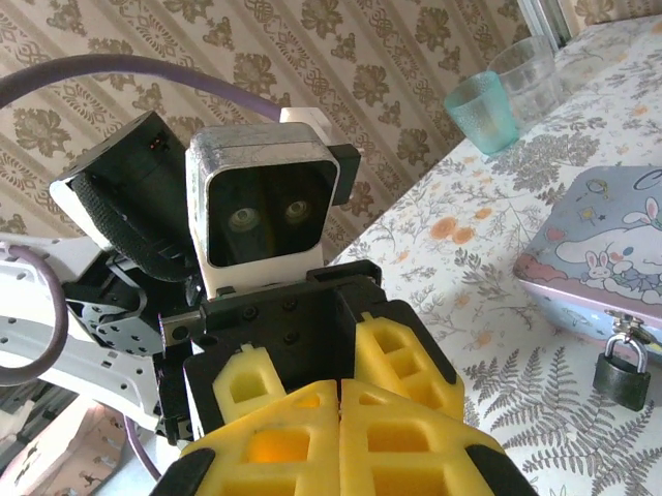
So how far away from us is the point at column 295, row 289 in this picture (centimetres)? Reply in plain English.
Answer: As far as I can tell, the point at column 295, row 289 is 15.8 cm from the camera.
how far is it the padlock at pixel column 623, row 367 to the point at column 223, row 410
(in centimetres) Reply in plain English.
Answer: The real-world distance between the padlock at pixel column 623, row 367 and the point at column 223, row 410 is approximately 28.4 cm.
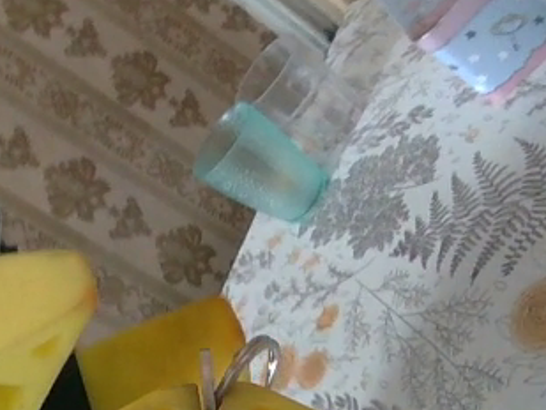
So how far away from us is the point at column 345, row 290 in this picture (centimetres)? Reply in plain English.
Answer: As far as I can tell, the point at column 345, row 290 is 50.6 cm from the camera.
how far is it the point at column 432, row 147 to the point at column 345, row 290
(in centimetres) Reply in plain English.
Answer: The real-world distance between the point at column 432, row 147 and the point at column 345, row 290 is approximately 12.1 cm.
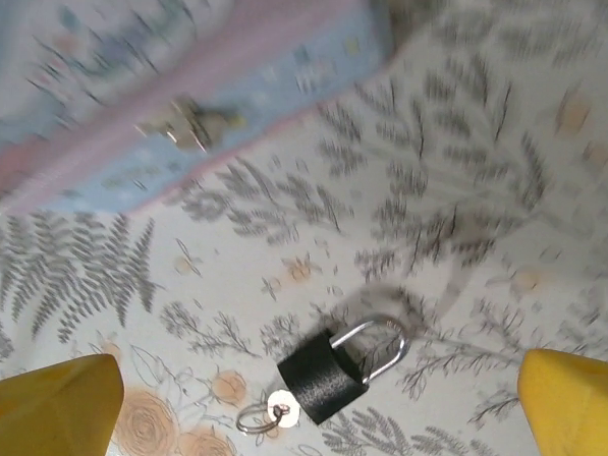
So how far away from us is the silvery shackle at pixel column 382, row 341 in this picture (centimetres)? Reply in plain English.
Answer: As far as I can tell, the silvery shackle at pixel column 382, row 341 is 17.5 cm from the camera.
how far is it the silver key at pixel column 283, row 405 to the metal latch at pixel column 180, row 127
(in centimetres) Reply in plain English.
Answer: The real-world distance between the silver key at pixel column 283, row 405 and the metal latch at pixel column 180, row 127 is approximately 13.4 cm.
